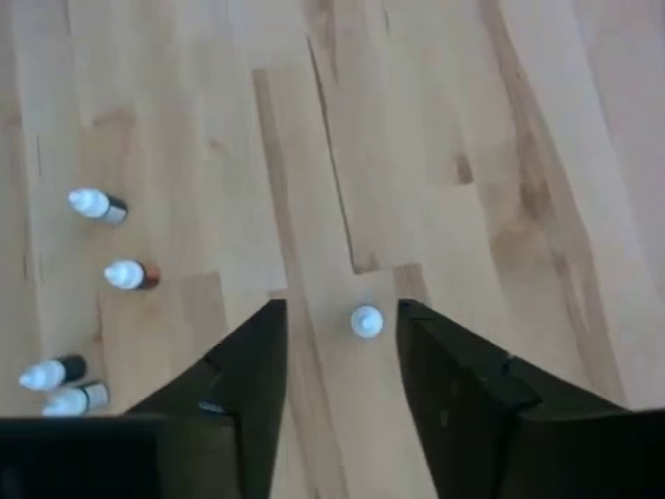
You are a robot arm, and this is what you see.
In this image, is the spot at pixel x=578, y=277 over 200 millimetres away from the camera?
Yes.
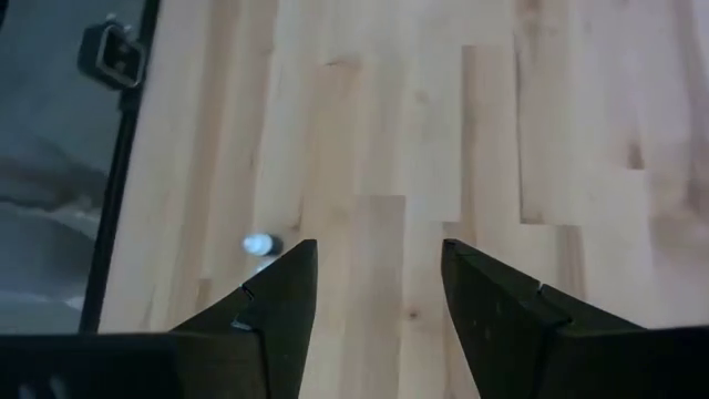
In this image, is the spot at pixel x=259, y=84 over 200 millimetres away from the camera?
Yes.
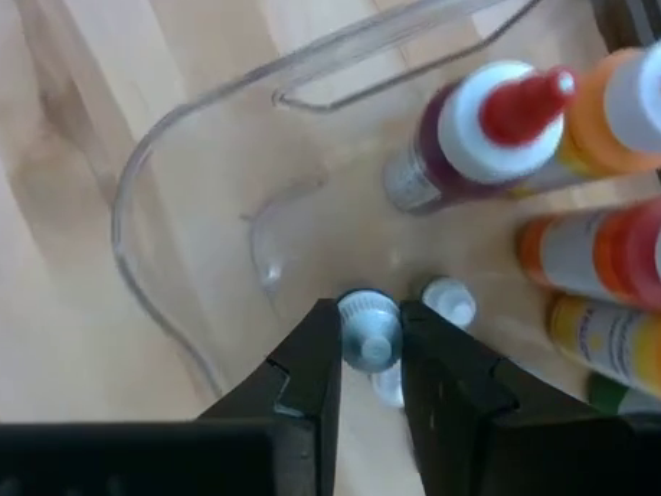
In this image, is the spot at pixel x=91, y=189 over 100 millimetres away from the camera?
Yes.
